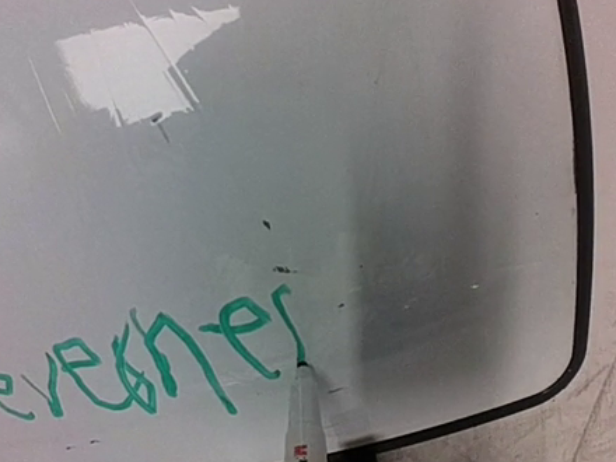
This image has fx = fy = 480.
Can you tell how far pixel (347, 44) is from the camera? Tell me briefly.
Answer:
The depth of pixel (347, 44) is 10.9 centimetres.
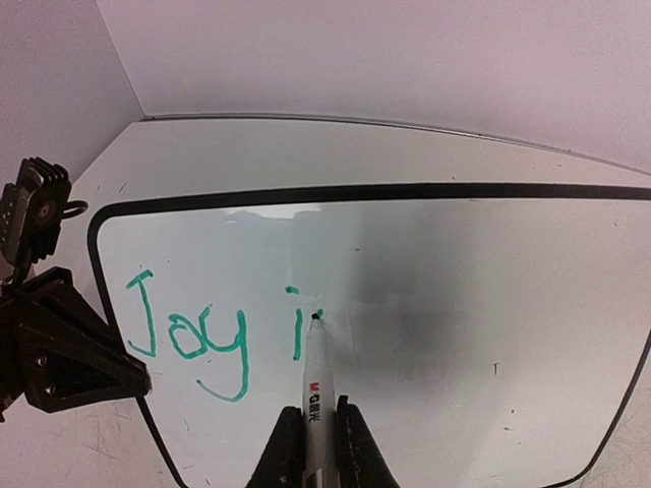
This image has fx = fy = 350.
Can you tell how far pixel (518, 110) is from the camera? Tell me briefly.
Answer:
The depth of pixel (518, 110) is 43.5 centimetres.
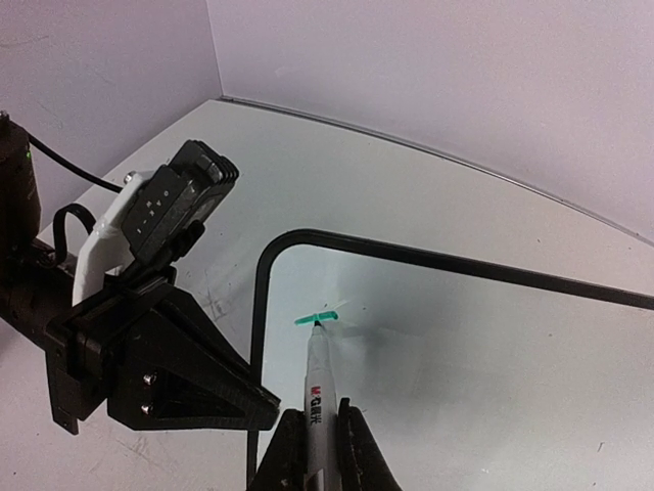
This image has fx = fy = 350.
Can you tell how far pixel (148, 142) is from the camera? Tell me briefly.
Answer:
The depth of pixel (148, 142) is 57.0 centimetres.
